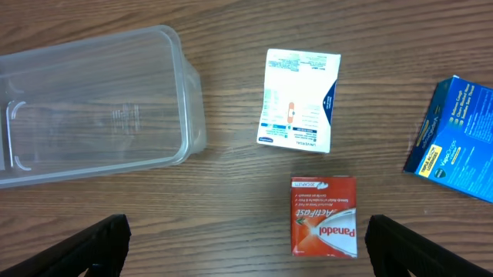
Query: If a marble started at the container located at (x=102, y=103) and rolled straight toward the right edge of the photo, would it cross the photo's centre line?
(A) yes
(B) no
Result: A
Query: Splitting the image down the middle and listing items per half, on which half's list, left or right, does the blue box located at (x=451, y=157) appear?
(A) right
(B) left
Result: A
